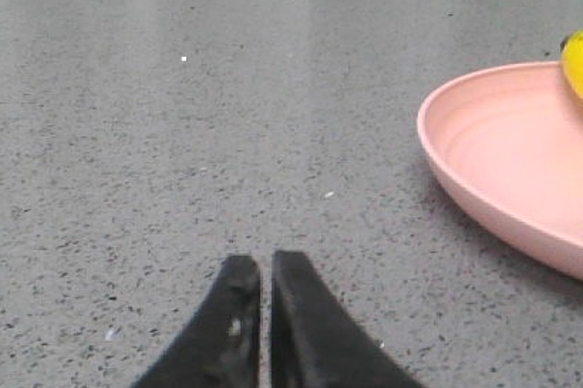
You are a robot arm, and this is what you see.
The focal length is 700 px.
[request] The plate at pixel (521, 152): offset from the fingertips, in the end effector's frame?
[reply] right: 129 mm, then down: 54 mm, then forward: 216 mm
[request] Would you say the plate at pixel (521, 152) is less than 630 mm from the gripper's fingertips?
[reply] yes
